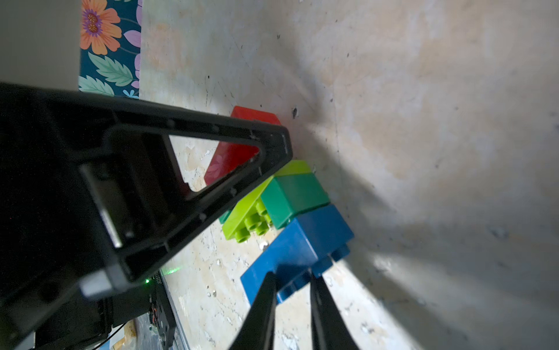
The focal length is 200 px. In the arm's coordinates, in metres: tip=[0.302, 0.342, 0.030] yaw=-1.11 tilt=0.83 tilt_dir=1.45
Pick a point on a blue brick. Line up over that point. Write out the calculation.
Blue brick: at (299, 245)
Going straight down, the gripper lands at: (289, 281)
Offset right in the image: about 0.012 m
Offset up in the image: about 0.022 m
Image right, in the arm's axes = (cos(yaw), sin(yaw)) = (cos(-1.11), sin(-1.11)) = (0.445, -0.896)
Image up, in the arm's axes = (-sin(yaw), cos(yaw)) = (0.896, 0.445)
Move = offset right * image right + offset up * image up = 0.012 * (0.445, -0.896) + 0.022 * (0.896, 0.445) = (0.025, -0.001) m
Goal = tip + move = (0.302, 0.342) + (0.025, -0.001) = (0.327, 0.341) m
Length of the move = sqrt(0.025^2 + (-0.001)^2) = 0.025 m
Lined up before the move (within 0.02 m)? 0.025 >= 0.02, so no
